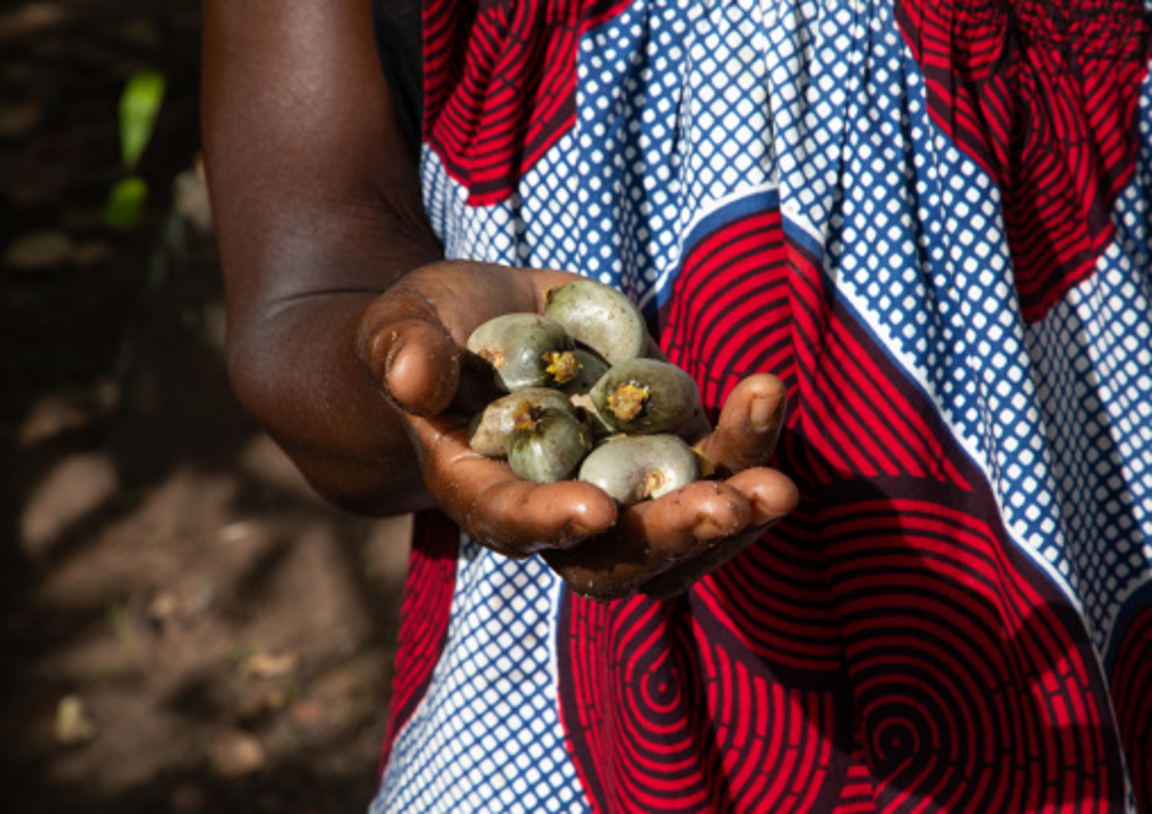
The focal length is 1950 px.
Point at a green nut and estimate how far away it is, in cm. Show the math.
Position in the image: (640, 468)
Edge pixels: (579, 475), (697, 461)
Size in the image = √((697 - 579)² + (475 - 461)²) = 119 px
Real size ≈ 3.7 cm
Depth = focal length · real size / size in the image = 1950 · 3.7 / 119 = 60.6 cm
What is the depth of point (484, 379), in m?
0.64
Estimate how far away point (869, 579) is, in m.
0.65
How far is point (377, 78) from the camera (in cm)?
72.5
